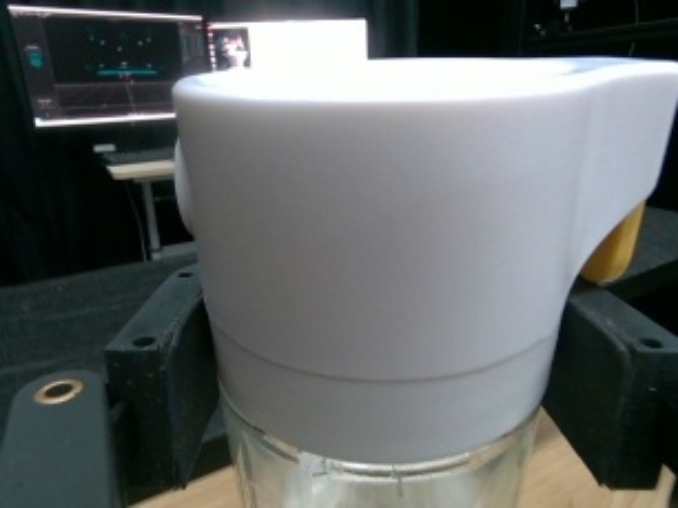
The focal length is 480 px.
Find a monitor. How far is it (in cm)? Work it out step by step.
Pixel: (107, 61)
Edges: (23, 66), (209, 66)
Size in pixels = 209 - 23 = 186 px
True size ≈ 59.5 cm
Distance = focal length × true size / size in pixels = 480 × 59.5 / 186 = 153.5 cm
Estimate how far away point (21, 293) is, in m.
0.282
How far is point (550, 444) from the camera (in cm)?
45.6
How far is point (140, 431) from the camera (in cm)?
7.0
